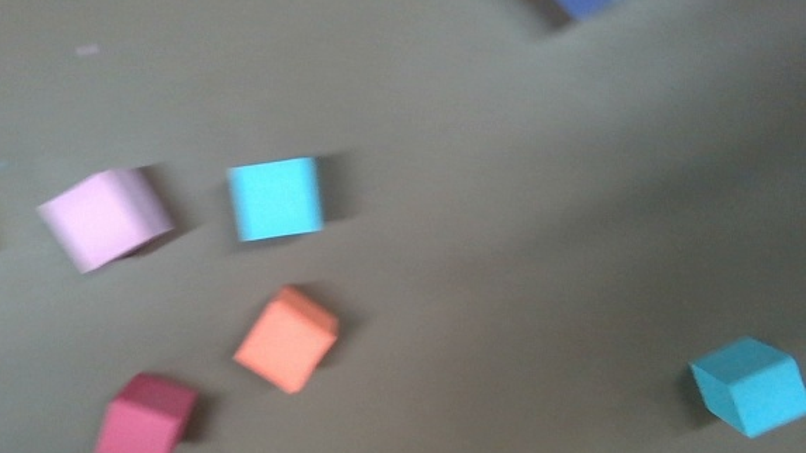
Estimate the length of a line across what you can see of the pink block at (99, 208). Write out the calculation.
Real size: about 6.5 cm
Endpoints: (83, 180), (126, 253)
Apparent size = sqrt((126 - 83)^2 + (253 - 180)^2) = 85 px
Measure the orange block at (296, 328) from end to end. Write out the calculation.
Real size: about 8.2 cm
Endpoints: (264, 376), (314, 303)
Apparent size = sqrt((314 - 264)^2 + (376 - 303)^2) = 88 px
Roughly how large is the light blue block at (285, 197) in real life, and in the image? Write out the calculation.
Real size: about 6.8 cm
Endpoints: (234, 205), (318, 193)
Apparent size = sqrt((318 - 234)^2 + (205 - 193)^2) = 85 px
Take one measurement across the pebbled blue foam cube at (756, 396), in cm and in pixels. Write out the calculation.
Real size: about 8.3 cm
Endpoints: (734, 343), (770, 429)
Apparent size = sqrt((770 - 734)^2 + (429 - 343)^2) = 93 px
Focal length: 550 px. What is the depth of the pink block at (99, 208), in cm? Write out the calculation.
Distance = focal length * real size / apparent size = 550 * 6.5 / 85 = 42.1 cm
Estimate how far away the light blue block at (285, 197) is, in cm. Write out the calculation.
Distance = focal length * real size / apparent size = 550 * 6.8 / 85 = 44.0 cm
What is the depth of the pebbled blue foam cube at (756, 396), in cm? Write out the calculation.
Distance = focal length * real size / apparent size = 550 * 8.3 / 93 = 49.1 cm
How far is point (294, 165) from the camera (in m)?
0.429
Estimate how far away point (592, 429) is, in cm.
55.6
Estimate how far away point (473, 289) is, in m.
0.519
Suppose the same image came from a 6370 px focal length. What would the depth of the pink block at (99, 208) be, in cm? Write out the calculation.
Distance = focal length * real size / apparent size = 6370 * 6.5 / 85 = 487.1 cm
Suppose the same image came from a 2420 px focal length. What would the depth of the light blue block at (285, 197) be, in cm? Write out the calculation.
Distance = focal length * real size / apparent size = 2420 * 6.8 / 85 = 193.6 cm
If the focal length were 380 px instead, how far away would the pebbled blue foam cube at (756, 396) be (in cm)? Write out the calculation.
Distance = focal length * real size / apparent size = 380 * 8.3 / 93 = 33.9 cm
